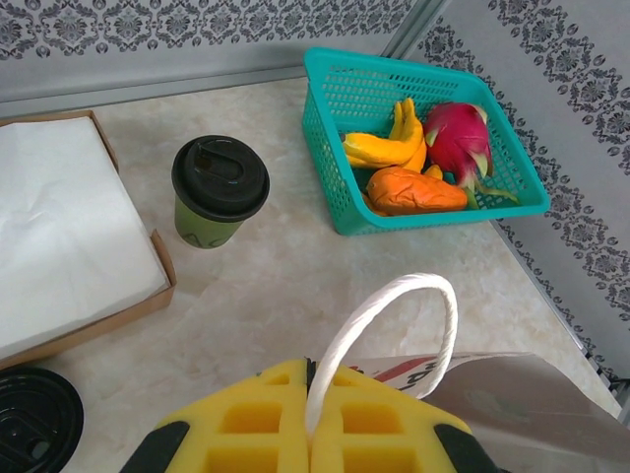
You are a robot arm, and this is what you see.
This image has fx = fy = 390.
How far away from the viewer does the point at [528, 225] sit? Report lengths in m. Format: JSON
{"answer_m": 0.702}
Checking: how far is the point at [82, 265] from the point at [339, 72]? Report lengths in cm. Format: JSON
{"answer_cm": 40.5}
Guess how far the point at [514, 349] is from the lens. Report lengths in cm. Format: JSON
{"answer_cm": 55.9}
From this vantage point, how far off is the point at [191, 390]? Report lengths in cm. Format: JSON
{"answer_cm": 36.9}
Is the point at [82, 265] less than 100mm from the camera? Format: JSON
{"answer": false}
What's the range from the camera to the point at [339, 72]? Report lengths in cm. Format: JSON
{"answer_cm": 53.8}
